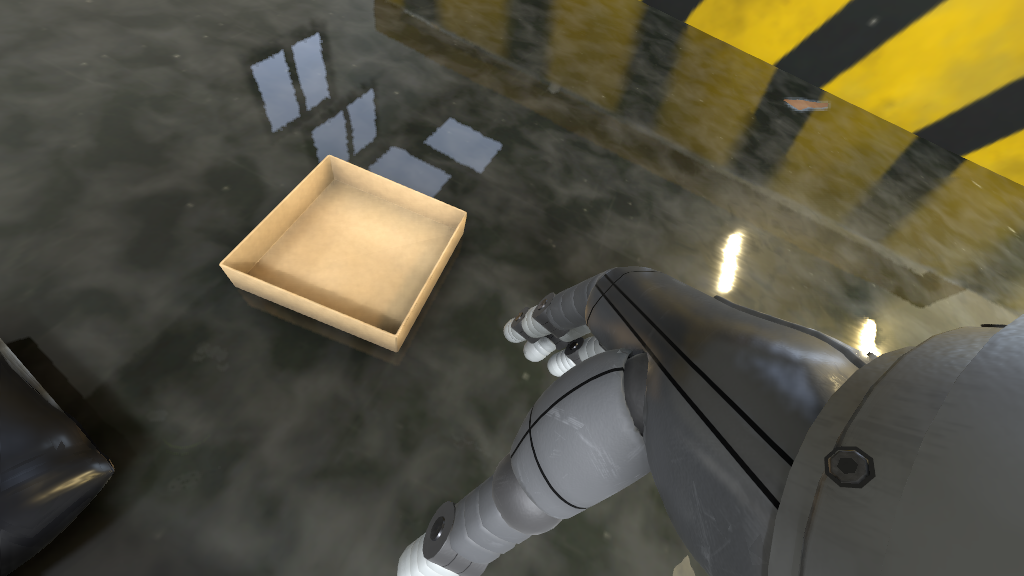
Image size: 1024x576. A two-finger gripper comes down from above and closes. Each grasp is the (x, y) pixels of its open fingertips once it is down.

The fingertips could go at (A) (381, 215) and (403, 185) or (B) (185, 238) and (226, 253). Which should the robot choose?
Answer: A

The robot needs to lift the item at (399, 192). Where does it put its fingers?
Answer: [[424, 264], [455, 279]]

